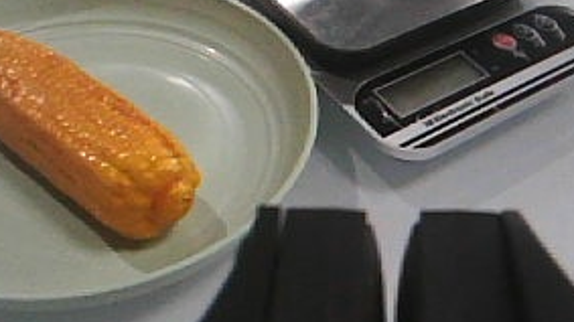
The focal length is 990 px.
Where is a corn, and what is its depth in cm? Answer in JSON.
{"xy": [65, 122], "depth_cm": 38.9}
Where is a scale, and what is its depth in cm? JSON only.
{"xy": [408, 9], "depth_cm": 47.8}
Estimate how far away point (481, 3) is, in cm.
49.0
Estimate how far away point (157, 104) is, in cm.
45.6
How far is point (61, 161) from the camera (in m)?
0.385
